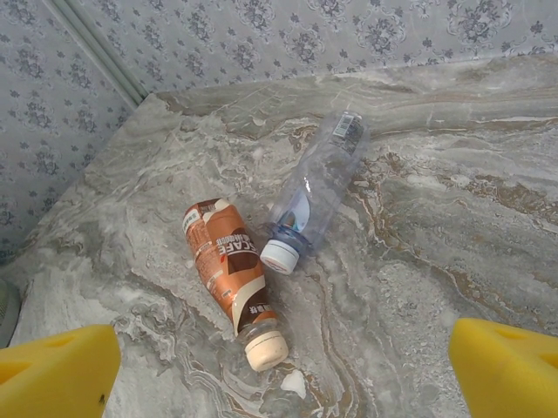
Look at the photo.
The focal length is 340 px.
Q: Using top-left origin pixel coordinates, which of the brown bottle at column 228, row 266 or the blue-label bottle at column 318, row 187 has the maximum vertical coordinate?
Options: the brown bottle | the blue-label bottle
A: the brown bottle
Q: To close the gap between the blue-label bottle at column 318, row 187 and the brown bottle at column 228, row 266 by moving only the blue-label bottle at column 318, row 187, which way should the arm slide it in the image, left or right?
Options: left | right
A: left
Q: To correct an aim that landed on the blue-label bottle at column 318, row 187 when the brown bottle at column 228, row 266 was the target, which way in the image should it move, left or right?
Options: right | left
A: left
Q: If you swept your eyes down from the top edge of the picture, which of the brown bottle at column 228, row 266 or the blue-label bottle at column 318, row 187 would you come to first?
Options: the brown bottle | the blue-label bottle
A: the blue-label bottle
